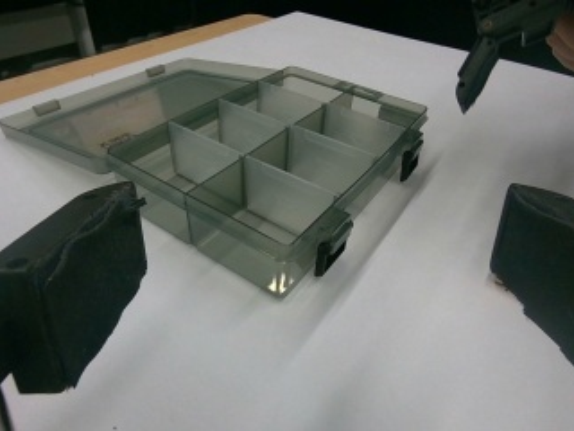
[INFO] depth reading for the point at x=58, y=306 (centimeters): 6.3
[INFO] the point at x=363, y=236 camera depth (centimeters): 24.4
[INFO] foreground pick, the point at x=97, y=33 vs the point at x=544, y=388: point at x=544, y=388
